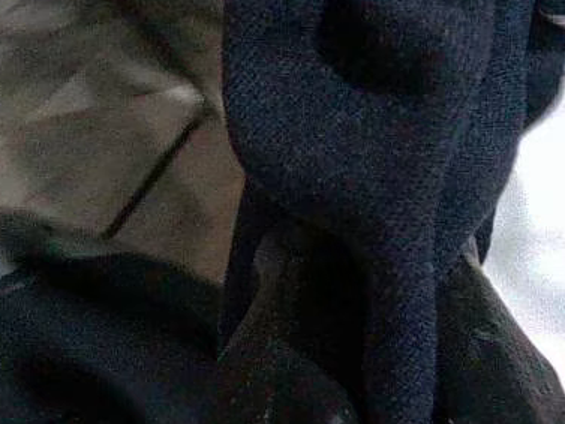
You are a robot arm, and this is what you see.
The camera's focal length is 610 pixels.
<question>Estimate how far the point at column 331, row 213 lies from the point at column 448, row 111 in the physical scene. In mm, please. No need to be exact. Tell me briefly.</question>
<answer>Looks like 16 millimetres.</answer>
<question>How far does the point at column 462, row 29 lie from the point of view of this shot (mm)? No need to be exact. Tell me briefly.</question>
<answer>63 millimetres or so.</answer>
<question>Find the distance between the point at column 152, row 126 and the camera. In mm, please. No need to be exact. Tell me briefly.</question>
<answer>About 923 millimetres.</answer>
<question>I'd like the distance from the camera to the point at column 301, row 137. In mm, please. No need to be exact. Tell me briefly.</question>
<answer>Approximately 65 millimetres.</answer>
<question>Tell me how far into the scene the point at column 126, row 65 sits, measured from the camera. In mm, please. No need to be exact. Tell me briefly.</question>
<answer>Maybe 968 millimetres.</answer>
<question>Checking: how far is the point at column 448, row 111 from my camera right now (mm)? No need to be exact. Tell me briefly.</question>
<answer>Depth: 62 millimetres.</answer>
